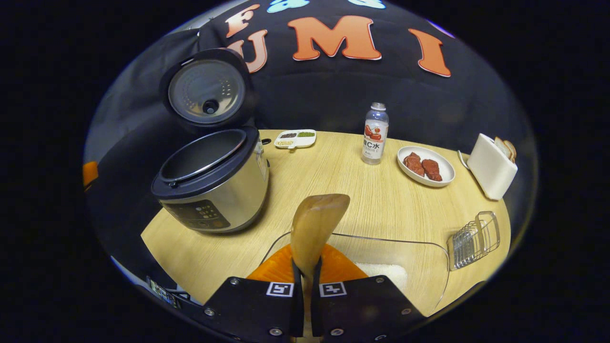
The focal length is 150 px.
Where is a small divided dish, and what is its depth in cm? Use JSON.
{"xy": [291, 142], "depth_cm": 57.0}
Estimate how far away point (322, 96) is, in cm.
58.3
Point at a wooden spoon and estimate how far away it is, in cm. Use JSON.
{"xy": [320, 210], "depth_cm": 8.9}
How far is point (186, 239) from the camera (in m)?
0.25
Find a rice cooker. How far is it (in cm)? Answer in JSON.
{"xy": [210, 182], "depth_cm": 16.9}
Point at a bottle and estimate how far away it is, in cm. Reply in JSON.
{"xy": [378, 119], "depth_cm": 33.6}
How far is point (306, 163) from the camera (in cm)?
46.4
